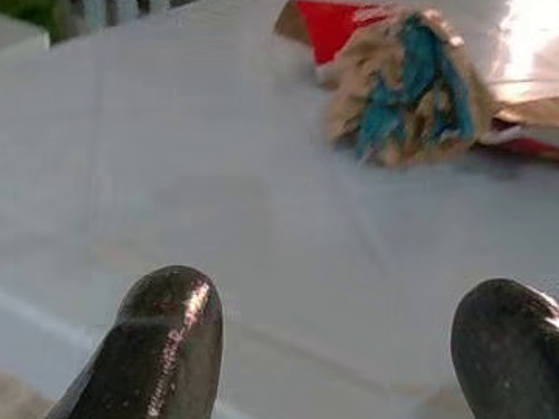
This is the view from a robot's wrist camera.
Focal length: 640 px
Where along the depth axis is pixel (545, 264), counting from the camera?
(a) 24.3 centimeters (b) 16.3 centimeters (c) 11.0 centimeters
a
depth of pixel (272, 259)
(a) 15.2 centimeters (b) 23.4 centimeters (c) 36.0 centimeters (d) 9.8 centimeters
b
Estimate depth: pixel (138, 73).
(a) 38.5 centimeters (b) 13.4 centimeters (c) 7.9 centimeters (d) 22.7 centimeters
a
distance from camera to pixel (34, 101)?
(a) 15.3 centimeters (b) 22.7 centimeters (c) 33.5 centimeters
c
Estimate the distance that separates pixel (215, 357) and pixel (34, 101).
(a) 27.8 centimeters (b) 18.3 centimeters
a
What distance separates pixel (17, 280) from the camera?
(a) 10.5 centimeters (b) 21.1 centimeters
b
What's the distance from my viewpoint to pixel (416, 222)?
(a) 7.4 centimeters (b) 26.2 centimeters (c) 3.9 centimeters (d) 13.9 centimeters
b
